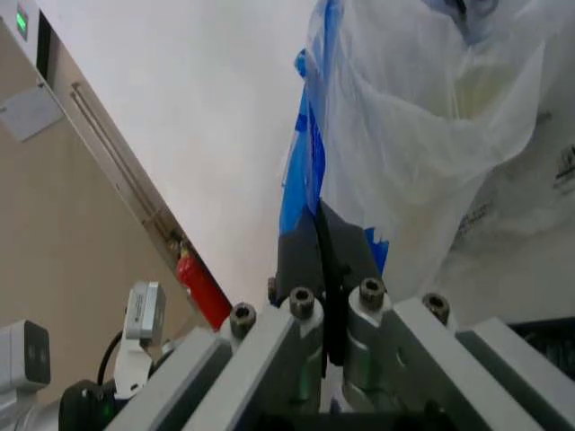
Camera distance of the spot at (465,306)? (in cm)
49.8 cm
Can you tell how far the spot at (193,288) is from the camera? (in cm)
97.1 cm
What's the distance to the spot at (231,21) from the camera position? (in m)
0.535 m
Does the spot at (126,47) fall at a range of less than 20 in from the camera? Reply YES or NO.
NO
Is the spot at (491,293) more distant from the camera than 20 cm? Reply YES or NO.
YES
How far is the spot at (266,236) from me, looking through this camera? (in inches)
29.3 in
